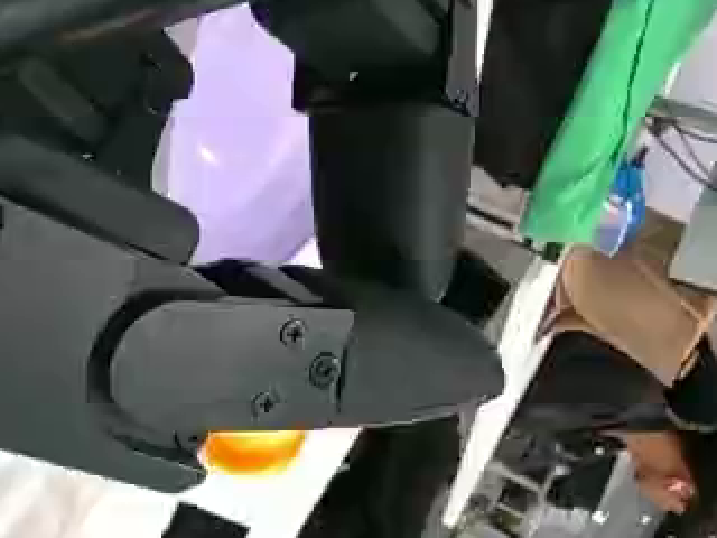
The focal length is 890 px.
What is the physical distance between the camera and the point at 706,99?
205.7 cm

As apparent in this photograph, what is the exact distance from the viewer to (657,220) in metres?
1.428

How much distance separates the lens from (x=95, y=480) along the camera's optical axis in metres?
0.403

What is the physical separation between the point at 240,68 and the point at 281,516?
44.0 centimetres

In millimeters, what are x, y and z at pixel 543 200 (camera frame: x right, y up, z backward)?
(205, 77, -980)

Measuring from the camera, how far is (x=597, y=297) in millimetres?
1336

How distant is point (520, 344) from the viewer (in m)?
1.285

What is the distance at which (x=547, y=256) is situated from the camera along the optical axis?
3.492 feet

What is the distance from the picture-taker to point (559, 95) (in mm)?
903

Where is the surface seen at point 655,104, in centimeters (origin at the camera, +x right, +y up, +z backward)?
(49.6, 27.7, -146.0)

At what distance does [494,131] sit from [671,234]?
1.853ft

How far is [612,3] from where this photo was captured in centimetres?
81.3

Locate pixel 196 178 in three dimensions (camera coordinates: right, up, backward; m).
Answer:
(-0.068, 0.038, -0.367)

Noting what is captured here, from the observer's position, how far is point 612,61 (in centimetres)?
85.8
